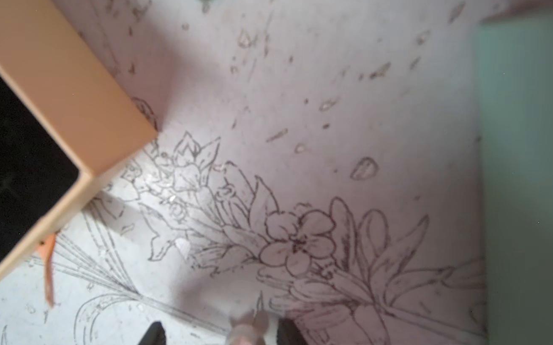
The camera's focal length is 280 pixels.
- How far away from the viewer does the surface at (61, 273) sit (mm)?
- 94 millimetres
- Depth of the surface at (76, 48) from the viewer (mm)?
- 64 millimetres
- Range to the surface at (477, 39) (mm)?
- 71 millimetres
